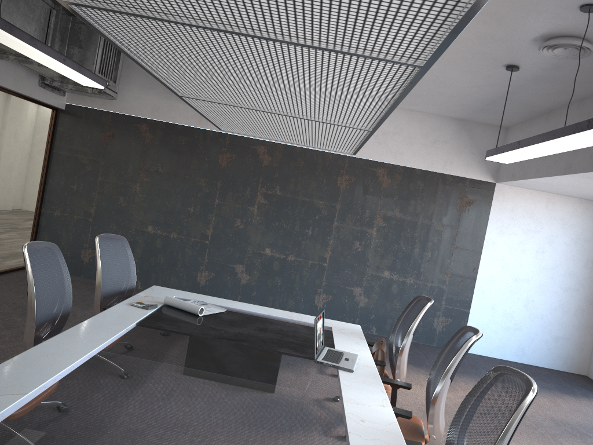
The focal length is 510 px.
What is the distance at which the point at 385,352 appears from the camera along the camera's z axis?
411cm

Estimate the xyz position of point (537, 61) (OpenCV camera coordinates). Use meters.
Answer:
(2.13, -1.43, 4.54)

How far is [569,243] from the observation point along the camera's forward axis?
7528 millimetres

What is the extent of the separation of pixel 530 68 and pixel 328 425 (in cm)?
393

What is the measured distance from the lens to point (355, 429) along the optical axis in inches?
94.1

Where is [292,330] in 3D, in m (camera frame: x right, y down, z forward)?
(-0.03, 0.84, 3.99)

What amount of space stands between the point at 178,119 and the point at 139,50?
5.30 meters

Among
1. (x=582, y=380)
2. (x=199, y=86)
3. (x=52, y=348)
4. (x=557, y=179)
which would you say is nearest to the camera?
(x=52, y=348)

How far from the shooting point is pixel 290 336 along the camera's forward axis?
3798 mm

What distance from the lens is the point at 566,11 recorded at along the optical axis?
138 inches

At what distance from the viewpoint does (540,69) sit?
474 cm

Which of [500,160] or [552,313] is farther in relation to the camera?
[552,313]

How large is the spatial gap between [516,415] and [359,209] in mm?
5600

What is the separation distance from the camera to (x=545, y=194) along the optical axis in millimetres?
7514

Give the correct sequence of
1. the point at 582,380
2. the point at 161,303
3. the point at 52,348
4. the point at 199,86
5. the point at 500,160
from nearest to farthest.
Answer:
the point at 52,348 → the point at 199,86 → the point at 161,303 → the point at 500,160 → the point at 582,380

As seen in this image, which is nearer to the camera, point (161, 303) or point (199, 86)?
point (199, 86)

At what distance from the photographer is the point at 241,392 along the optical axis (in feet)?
8.46

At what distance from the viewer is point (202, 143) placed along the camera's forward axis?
764 centimetres

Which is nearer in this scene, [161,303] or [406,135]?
[161,303]

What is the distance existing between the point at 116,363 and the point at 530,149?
10.6ft

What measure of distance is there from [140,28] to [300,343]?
7.83ft

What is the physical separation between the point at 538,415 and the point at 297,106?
14.3ft

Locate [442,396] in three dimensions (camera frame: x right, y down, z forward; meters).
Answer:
(0.85, 1.01, 2.99)
